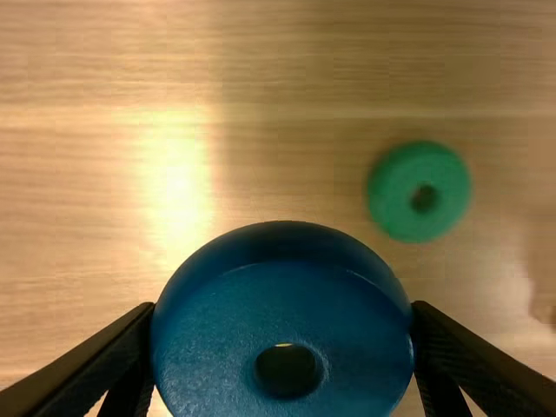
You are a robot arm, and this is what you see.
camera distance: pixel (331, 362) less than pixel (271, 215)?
Yep

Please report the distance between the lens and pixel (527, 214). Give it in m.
About 0.215 m from the camera.

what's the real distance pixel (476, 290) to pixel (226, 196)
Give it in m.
0.181 m

